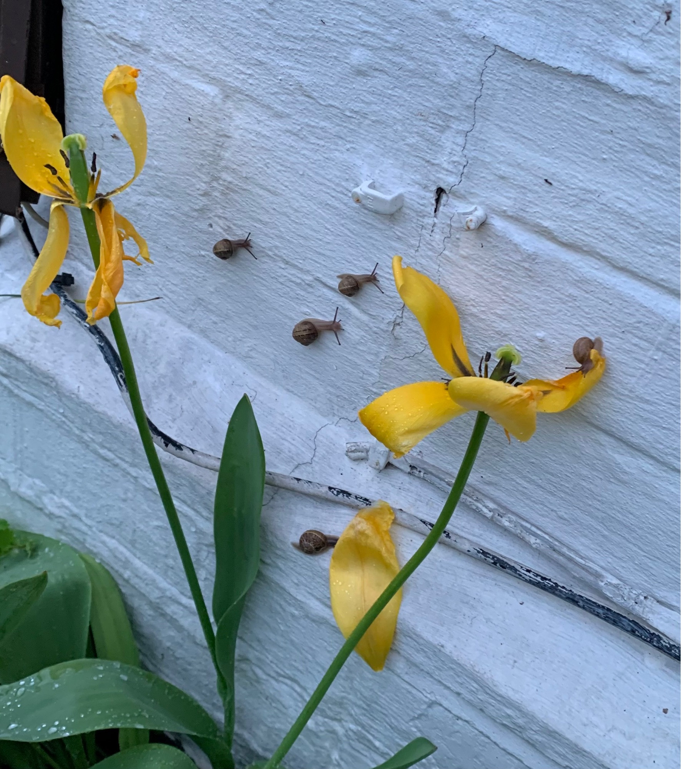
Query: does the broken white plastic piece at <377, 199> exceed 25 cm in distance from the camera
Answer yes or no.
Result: yes
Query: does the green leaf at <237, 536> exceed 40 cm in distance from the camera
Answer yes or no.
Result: yes
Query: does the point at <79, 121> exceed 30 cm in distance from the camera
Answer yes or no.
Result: yes
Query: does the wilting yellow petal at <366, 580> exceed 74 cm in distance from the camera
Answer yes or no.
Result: no
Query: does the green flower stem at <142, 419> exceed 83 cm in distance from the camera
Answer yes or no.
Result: no
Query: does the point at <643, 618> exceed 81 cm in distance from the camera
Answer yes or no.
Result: no
